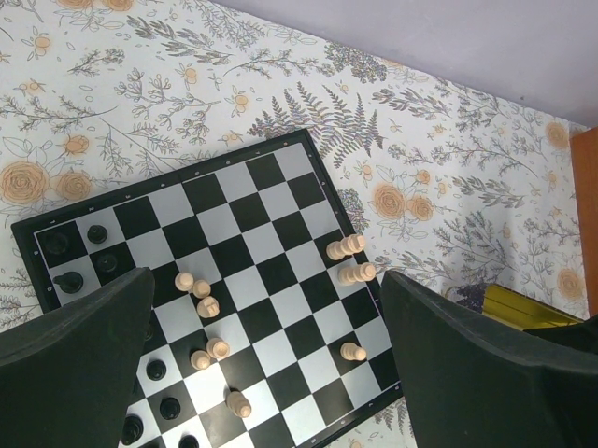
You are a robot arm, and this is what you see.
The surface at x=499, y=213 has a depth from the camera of 0.500 metres.
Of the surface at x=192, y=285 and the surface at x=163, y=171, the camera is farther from the surface at x=163, y=171.
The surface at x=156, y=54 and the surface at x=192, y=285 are 0.241 metres apart.
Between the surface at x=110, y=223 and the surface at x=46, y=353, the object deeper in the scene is the surface at x=110, y=223.
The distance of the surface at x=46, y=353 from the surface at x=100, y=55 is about 0.385 metres.
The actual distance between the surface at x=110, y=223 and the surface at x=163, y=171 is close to 0.072 metres.
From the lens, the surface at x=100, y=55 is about 0.379 metres away.
